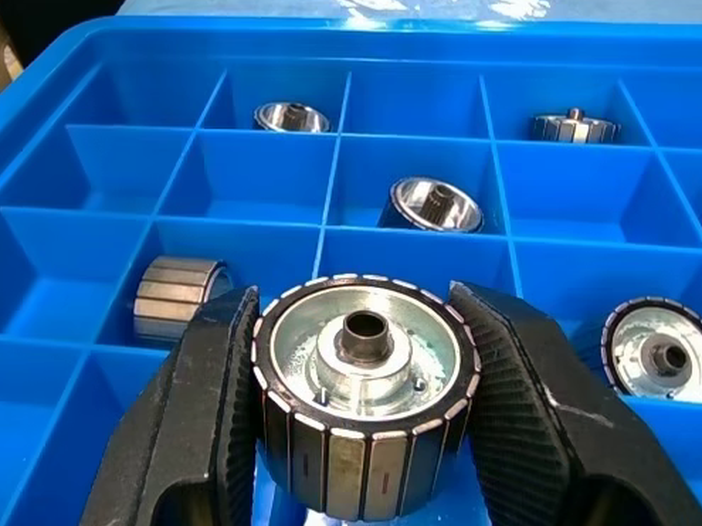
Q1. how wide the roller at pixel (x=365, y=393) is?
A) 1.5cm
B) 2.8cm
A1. B)

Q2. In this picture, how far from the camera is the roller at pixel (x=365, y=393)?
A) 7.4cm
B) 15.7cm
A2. A)

